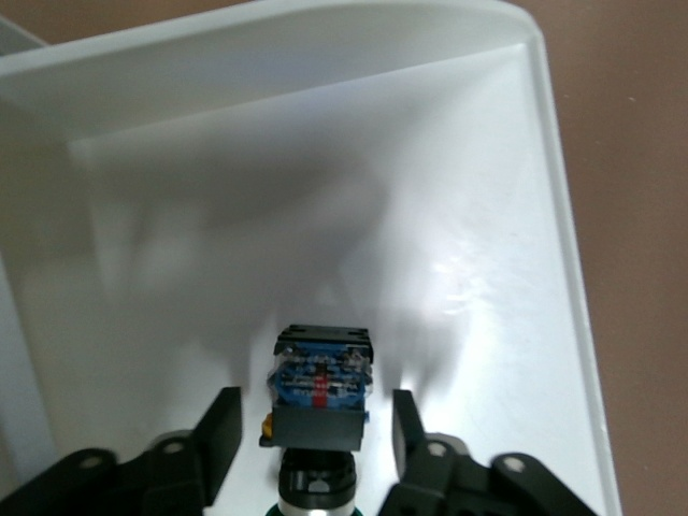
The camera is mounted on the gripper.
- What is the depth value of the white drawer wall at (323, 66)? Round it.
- 16 centimetres
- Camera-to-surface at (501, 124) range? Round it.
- 18 centimetres
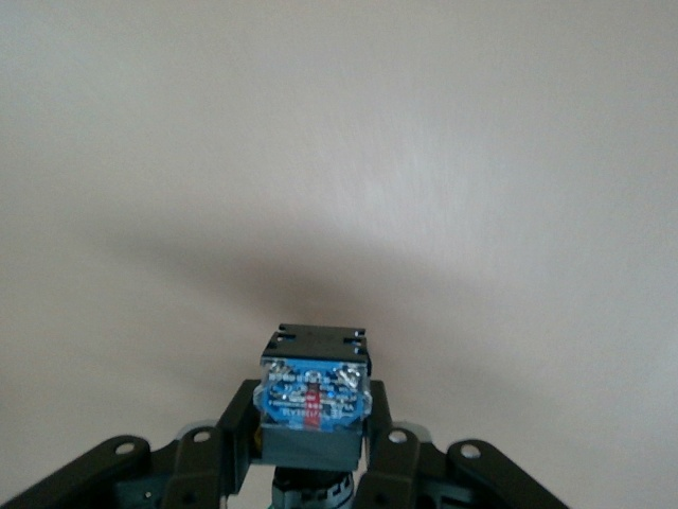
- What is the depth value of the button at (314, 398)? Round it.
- 13 centimetres
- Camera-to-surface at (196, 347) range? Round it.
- 24 centimetres
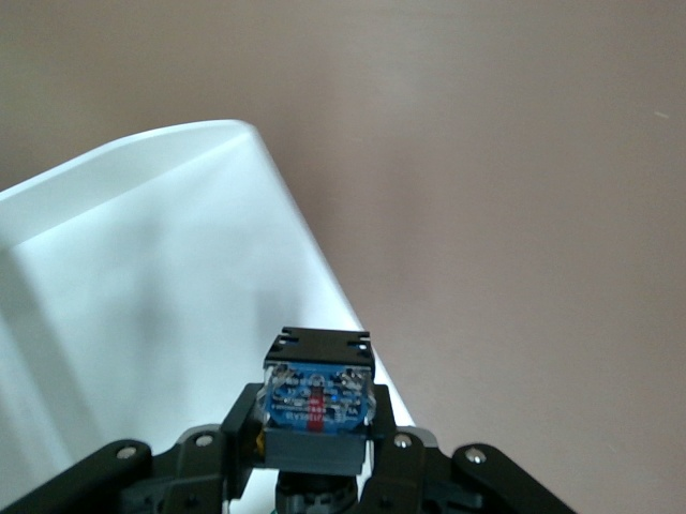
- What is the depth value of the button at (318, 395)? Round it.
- 13 centimetres
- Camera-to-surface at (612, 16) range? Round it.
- 43 centimetres
